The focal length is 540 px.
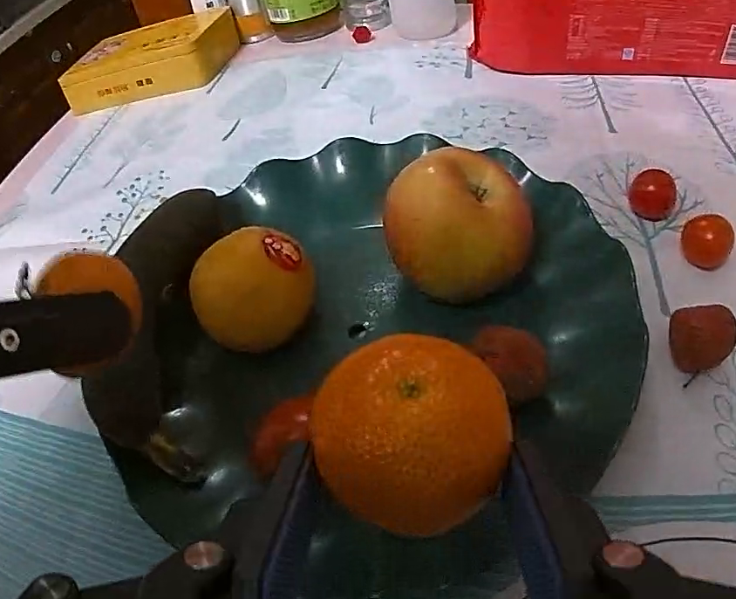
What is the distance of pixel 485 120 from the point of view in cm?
34.1

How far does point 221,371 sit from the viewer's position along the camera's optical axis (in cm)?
23.4

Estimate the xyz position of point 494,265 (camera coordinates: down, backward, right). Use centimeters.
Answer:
(-1.4, -20.8, 5.0)

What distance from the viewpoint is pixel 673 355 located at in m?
0.197

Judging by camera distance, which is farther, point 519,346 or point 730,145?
point 730,145

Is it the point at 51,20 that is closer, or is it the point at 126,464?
the point at 126,464

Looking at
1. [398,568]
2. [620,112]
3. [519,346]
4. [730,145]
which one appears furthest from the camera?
[620,112]

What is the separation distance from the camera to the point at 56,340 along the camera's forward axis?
0.378 ft

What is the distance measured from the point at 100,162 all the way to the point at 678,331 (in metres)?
0.437

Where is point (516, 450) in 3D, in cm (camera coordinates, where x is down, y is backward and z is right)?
(3.1, -10.5, 3.1)

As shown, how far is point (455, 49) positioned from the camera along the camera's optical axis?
1.394ft

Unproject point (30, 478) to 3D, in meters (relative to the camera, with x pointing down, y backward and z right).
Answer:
(0.088, -0.219, -0.172)

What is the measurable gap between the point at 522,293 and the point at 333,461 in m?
0.155

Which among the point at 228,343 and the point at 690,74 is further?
the point at 690,74

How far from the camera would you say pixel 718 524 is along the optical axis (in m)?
0.155

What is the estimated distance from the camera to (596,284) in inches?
8.47

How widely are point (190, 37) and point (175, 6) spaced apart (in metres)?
0.216

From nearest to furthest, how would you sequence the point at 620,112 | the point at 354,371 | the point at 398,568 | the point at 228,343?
the point at 354,371
the point at 398,568
the point at 228,343
the point at 620,112

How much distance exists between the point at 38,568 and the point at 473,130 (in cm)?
35.4

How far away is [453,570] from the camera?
0.148m

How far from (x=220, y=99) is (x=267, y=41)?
0.127 metres

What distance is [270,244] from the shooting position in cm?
21.7

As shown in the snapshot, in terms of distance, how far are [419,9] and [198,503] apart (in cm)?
42.9
